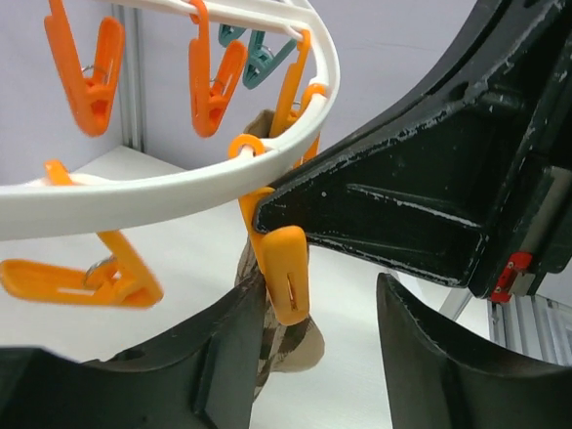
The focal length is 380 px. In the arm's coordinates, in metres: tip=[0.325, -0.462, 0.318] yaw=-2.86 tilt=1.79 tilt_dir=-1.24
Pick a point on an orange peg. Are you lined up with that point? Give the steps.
Orange peg: pixel (283, 278)
Where the gripper would land if lowered straight down: (319, 284)
Offset right in the image ≈ -0.016 m
Offset up in the image ≈ -0.014 m
Image right, in the arm's axes = (cos(yaw), sin(yaw)) = (cos(-2.86), sin(-2.86)) = (-0.961, -0.278)
Image up, in the arm's axes = (-sin(yaw), cos(yaw)) = (0.278, -0.961)
Move = offset right × image right + offset up × image up = -0.016 × (-0.961, -0.278) + (-0.014) × (0.278, -0.961) = (0.011, 0.018) m
Target = tip + move = (0.325, -0.462) + (0.011, 0.018) = (0.336, -0.444) m
Length of the move = √(0.011² + 0.018²) = 0.021 m
Lined up (within 0.02 m)? 0.021 ≥ 0.02, so no
